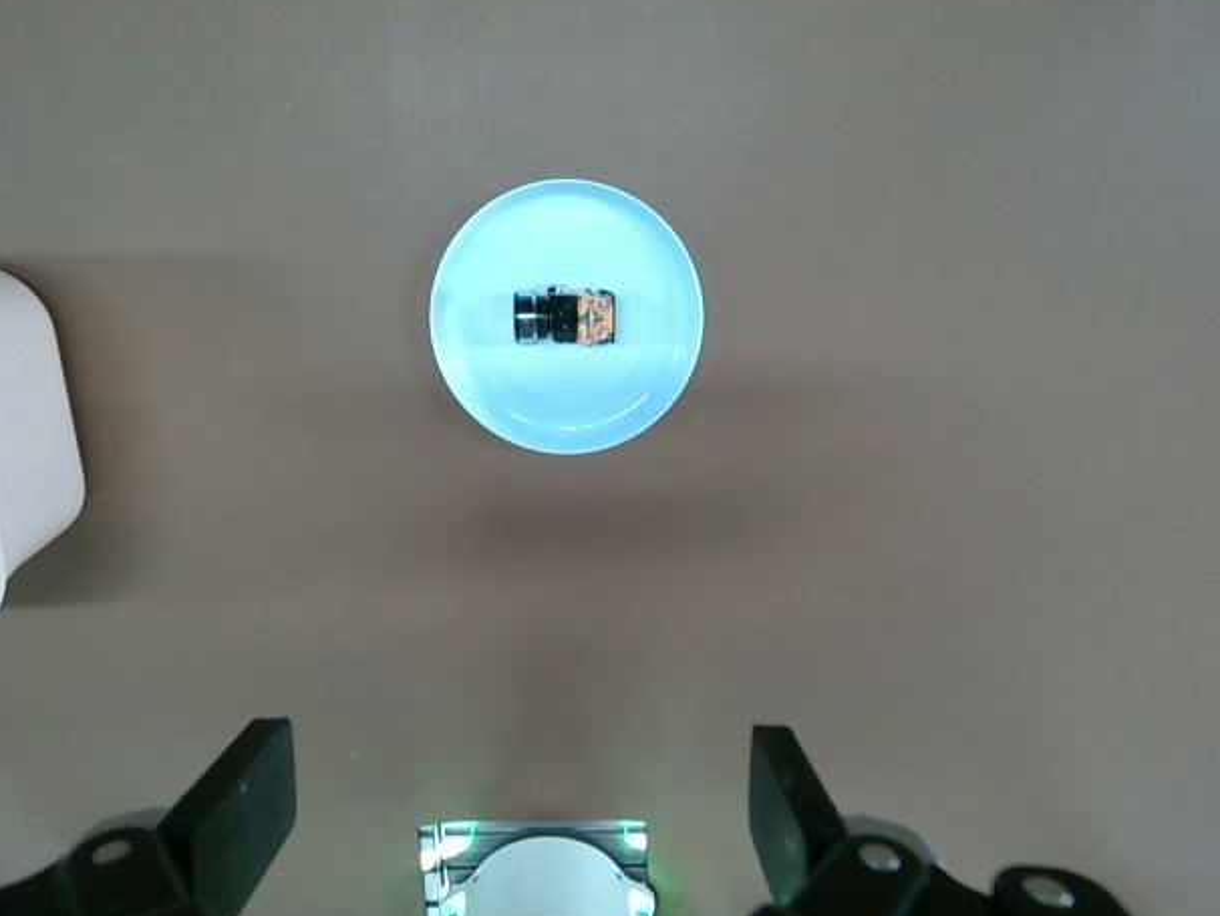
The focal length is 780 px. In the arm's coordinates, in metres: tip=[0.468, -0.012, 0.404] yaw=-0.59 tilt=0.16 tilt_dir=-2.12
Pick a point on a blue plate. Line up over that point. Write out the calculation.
Blue plate: at (556, 397)
Where the gripper would land: (555, 390)
Gap right in the image ≈ 0.001 m
Gap up in the image ≈ -0.005 m
Image right, in the arm's axes = (cos(yaw), sin(yaw)) = (cos(-0.59), sin(-0.59)) = (0.831, -0.556)
Image up, in the arm's axes = (-sin(yaw), cos(yaw)) = (0.556, 0.831)
Move = gap right × image right + gap up × image up = 0.001 × (0.831, -0.556) + (-0.005) × (0.556, 0.831) = (-0.002, -0.005) m
Target = tip + move = (0.468, -0.012) + (-0.002, -0.005) = (0.466, -0.017) m
Distance to move = √((-0.002)² + (-0.005)²) = 0.005 m
Lined up before the move (within 0.02 m)? 0.005 < 0.02, so yes
